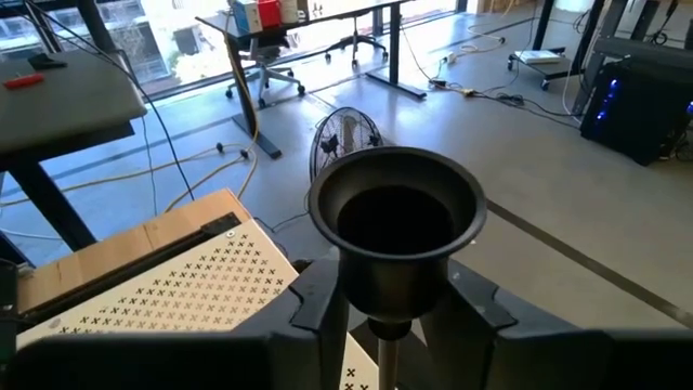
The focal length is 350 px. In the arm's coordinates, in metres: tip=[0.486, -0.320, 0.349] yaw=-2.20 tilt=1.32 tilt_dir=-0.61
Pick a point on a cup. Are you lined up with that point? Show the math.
Cup: pixel (395, 211)
Going straight down, the gripper lands at: (387, 254)
Gap right in the image: about 0.003 m
Gap up in the image: about -0.002 m
Image right, in the arm's axes = (cos(yaw), sin(yaw)) = (cos(-2.20), sin(-2.20)) = (-0.589, -0.808)
Image up, in the arm's axes = (-sin(yaw), cos(yaw)) = (0.808, -0.589)
Move = gap right * image right + gap up * image up = 0.003 * (-0.589, -0.808) + (-0.002) * (0.808, -0.589) = (-0.003, -0.001) m
Target = tip + move = (0.486, -0.320) + (-0.003, -0.001) = (0.483, -0.321) m
Length of the move = sqrt((-0.003)^2 + (-0.001)^2) = 0.003 m
Lined up (within 0.02 m)? 0.003 < 0.02, so yes
